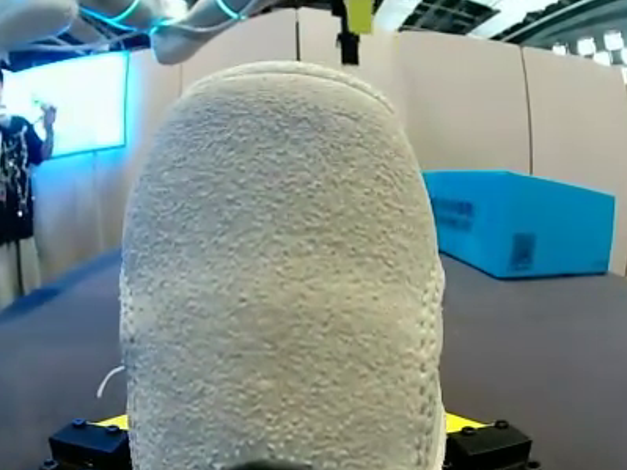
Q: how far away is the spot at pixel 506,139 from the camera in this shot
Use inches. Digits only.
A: 66.7
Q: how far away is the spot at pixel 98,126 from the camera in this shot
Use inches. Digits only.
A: 63.7
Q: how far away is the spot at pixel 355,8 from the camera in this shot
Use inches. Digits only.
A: 9.7
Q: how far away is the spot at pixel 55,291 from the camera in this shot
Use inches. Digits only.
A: 13.3
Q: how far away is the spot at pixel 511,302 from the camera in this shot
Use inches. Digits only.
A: 12.0
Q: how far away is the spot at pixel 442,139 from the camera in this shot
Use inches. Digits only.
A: 70.3
